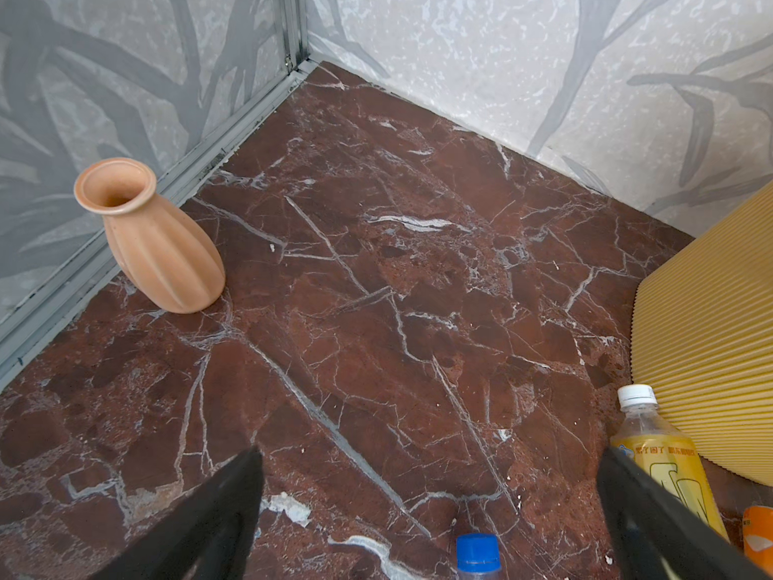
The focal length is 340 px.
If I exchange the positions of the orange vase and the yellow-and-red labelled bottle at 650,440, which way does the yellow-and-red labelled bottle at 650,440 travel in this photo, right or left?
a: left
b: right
a
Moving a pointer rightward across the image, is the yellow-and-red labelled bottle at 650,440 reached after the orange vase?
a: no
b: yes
b
